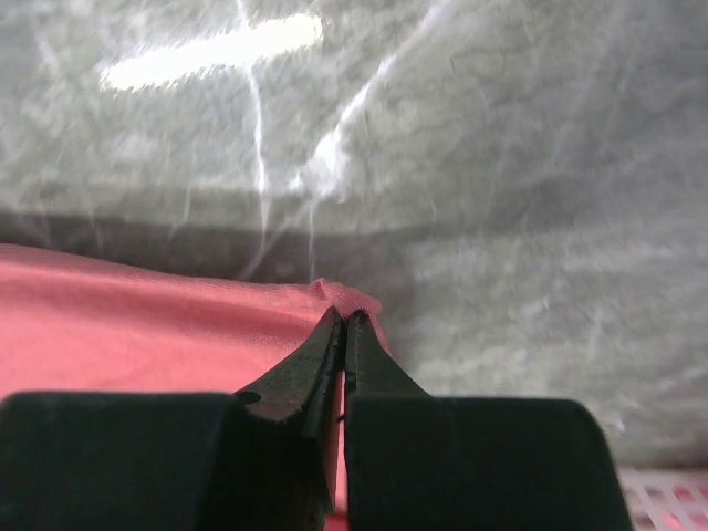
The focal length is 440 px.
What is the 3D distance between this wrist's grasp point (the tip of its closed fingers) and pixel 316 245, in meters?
0.042

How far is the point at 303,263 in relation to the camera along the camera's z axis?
185 mm

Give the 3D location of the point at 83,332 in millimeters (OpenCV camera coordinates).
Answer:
(-136, 34, 209)

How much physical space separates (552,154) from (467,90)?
3.7 cm

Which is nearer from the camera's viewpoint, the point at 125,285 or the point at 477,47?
the point at 477,47

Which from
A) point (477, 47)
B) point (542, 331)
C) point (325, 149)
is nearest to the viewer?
point (477, 47)

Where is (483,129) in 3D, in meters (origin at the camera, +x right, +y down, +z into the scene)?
(0.041, -0.046, 0.148)

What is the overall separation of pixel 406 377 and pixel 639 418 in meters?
0.176

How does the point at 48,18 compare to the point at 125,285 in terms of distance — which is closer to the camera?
the point at 48,18

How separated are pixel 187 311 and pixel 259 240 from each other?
4.8 centimetres

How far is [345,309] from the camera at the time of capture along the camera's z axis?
156 mm

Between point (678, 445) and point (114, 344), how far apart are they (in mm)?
280

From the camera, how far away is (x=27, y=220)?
19.2 centimetres

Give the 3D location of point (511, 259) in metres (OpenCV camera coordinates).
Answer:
(0.058, -0.002, 0.171)

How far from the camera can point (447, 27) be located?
0.440ft

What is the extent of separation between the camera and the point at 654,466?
217 millimetres

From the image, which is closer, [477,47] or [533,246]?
[477,47]

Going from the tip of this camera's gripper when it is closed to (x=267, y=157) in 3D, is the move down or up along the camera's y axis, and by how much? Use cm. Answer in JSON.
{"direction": "up", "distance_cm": 5.8}

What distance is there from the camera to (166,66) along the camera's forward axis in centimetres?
15.1

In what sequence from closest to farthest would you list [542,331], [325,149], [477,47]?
1. [477,47]
2. [325,149]
3. [542,331]

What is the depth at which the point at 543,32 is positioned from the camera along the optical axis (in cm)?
13.2

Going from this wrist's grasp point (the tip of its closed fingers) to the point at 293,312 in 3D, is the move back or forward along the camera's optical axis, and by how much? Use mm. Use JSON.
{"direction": "forward", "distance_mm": 39}

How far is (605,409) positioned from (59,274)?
0.847 ft

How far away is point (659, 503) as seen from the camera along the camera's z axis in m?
0.194

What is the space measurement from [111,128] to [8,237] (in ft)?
0.276

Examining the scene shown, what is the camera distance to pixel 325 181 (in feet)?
0.541

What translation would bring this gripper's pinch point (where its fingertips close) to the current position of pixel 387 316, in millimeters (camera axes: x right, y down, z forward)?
(16, 5, 43)
